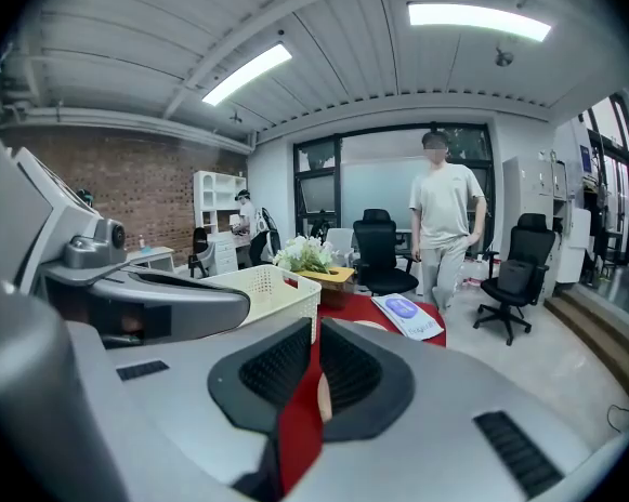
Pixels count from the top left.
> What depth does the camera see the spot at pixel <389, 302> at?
1.5 feet
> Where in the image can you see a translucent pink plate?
No translucent pink plate in view, so I can't say.
